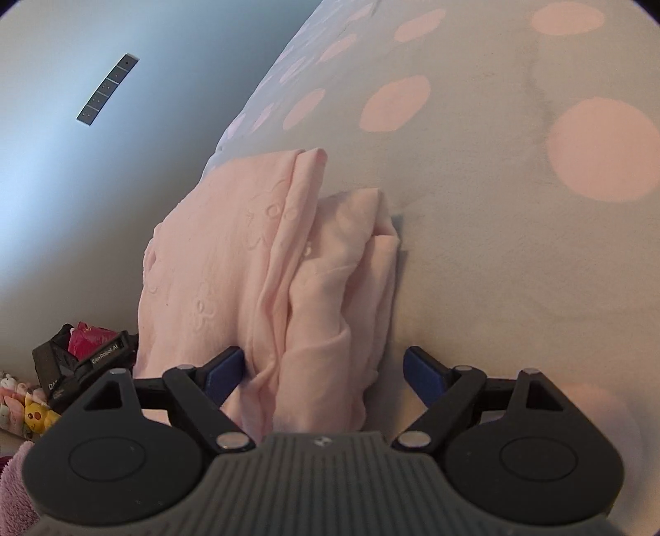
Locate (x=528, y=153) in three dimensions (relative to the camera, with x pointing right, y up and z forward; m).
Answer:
(0.110, 0.069, 0.134)

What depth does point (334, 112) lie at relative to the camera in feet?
0.991

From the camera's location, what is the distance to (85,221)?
1059 millimetres

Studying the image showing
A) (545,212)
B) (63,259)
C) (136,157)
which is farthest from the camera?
(136,157)

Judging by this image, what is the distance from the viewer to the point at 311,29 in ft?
2.057

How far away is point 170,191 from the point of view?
1.312 m

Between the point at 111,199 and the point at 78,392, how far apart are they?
4.165 feet

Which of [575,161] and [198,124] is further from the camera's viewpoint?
[198,124]

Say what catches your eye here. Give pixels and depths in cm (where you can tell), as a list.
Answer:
- black bag (82, 350)
- bed cover (494, 246): 13.6 cm

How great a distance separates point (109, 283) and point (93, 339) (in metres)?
0.307

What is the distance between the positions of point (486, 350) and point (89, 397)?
14.9 centimetres

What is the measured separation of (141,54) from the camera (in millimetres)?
1049

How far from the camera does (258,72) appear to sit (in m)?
1.502

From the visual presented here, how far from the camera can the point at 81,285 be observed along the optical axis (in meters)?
1.074

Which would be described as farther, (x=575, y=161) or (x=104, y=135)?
(x=104, y=135)

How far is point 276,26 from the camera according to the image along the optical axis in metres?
1.507

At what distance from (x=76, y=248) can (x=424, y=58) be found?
4.806ft

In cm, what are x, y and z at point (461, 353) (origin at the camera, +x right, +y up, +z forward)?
(6.2, -3.4, 13.0)
